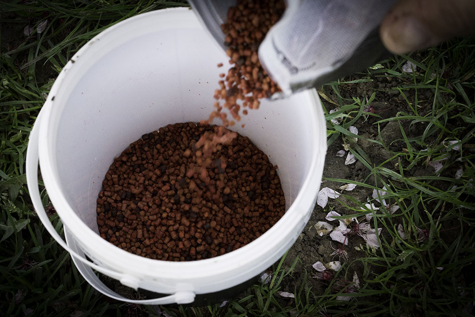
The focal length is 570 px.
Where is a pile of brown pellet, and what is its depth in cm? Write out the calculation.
Position in the image: (185, 198)
Endpoints: (98, 202), (280, 190)
Size in the image = sqrt((280 - 98)^2 + (202 - 190)^2) = 182 px
True size ≈ 16.9 cm
Depth = focal length * true size / size in the image = 570 * 16.9 / 182 = 52.9 cm
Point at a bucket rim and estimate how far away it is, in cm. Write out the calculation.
Position in the image: (150, 264)
Endpoints: (43, 107), (295, 238)
Size in the image = sqrt((295 - 43)^2 + (238 - 107)^2) = 284 px
True size ≈ 19.9 cm
Depth = focal length * true size / size in the image = 570 * 19.9 / 284 = 39.9 cm
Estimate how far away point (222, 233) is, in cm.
51.0
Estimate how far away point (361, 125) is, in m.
0.600
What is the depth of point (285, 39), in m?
0.376
